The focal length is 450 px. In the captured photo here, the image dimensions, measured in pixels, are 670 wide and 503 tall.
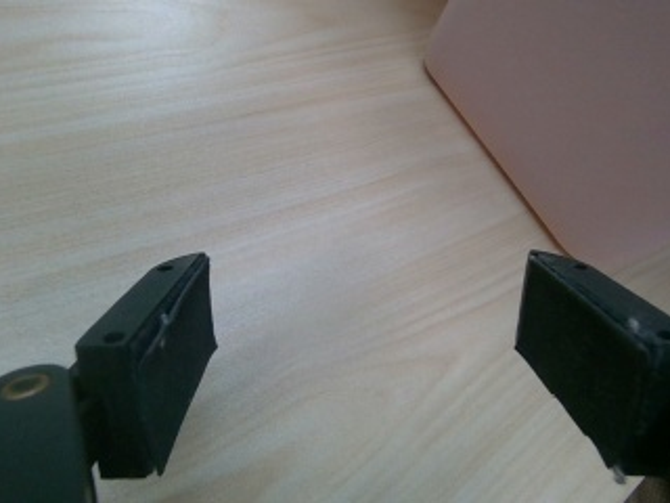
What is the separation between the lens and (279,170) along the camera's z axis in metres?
0.208

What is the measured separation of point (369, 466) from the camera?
163 mm

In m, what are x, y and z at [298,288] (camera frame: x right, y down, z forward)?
(-0.015, 0.015, 0.185)

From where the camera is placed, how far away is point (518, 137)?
237 mm

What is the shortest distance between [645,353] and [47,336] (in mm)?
163

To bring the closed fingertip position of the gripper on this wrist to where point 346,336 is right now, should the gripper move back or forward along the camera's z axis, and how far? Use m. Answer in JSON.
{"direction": "forward", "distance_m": 0.070}

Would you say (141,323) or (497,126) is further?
(497,126)

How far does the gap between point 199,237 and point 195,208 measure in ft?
0.045

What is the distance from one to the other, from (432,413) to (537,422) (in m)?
0.050

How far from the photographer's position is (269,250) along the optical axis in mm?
189

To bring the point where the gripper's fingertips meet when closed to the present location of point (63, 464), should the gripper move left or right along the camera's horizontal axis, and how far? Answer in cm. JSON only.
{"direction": "left", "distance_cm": 3.7}

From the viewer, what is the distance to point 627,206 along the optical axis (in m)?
0.207

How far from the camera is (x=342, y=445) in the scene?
0.534ft

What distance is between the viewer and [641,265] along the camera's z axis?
0.255 m

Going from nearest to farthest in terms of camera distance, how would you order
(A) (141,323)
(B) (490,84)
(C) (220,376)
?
(A) (141,323) < (C) (220,376) < (B) (490,84)

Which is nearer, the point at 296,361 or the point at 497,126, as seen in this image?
the point at 296,361

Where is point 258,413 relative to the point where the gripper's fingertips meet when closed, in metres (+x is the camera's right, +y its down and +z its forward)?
(-0.034, 0.051, 0.045)

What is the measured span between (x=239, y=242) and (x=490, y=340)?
11.9 cm

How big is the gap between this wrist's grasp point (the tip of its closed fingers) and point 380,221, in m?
0.105

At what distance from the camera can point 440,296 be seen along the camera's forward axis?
207 millimetres

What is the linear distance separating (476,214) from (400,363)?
0.313 ft

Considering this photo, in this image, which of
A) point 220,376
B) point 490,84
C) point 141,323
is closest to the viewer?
point 141,323

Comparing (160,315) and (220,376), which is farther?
(220,376)

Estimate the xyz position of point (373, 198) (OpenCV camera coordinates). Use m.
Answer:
(0.018, -0.026, 0.220)

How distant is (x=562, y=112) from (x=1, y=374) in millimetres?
248

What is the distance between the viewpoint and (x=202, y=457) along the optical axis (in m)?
0.146

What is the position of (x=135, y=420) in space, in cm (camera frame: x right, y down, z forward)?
(-2.9, 2.5, 6.6)
